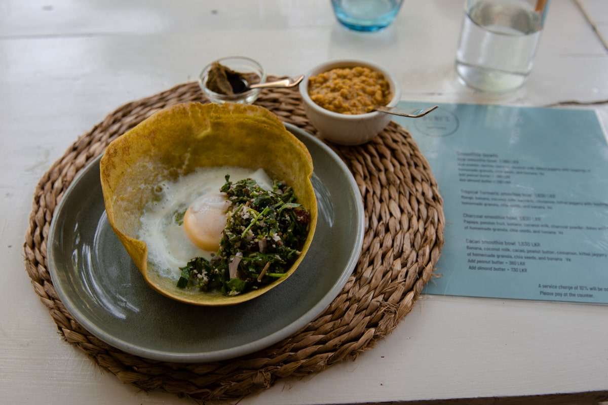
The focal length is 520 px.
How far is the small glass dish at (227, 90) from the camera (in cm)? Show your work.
Edge pixels: (198, 79), (265, 79)
Actual size ≈ 6.2 cm
Size in pixels = 265 − 198 = 67 px
Depth = focal length × actual size ÷ size in pixels = 520 × 6.2 ÷ 67 = 48.1 cm
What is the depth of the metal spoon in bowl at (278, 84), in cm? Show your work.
Edge pixels: (231, 86), (299, 83)
Actual size ≈ 6.1 cm
Size in pixels = √((299 − 231)² + (86 − 83)²) = 68 px
Depth = focal length × actual size ÷ size in pixels = 520 × 6.1 ÷ 68 = 46.6 cm
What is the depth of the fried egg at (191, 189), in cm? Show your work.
Edge pixels: (259, 169), (163, 277)
Actual size ≈ 10.2 cm
Size in pixels = √((259 − 163)² + (277 − 169)²) = 144 px
Depth = focal length × actual size ÷ size in pixels = 520 × 10.2 ÷ 144 = 36.8 cm
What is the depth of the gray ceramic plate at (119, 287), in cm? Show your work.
Edge pixels: (47, 240), (363, 238)
Actual size ≈ 20.2 cm
Size in pixels = √((363 − 47)² + (240 − 238)²) = 316 px
Depth = focal length × actual size ÷ size in pixels = 520 × 20.2 ÷ 316 = 33.2 cm
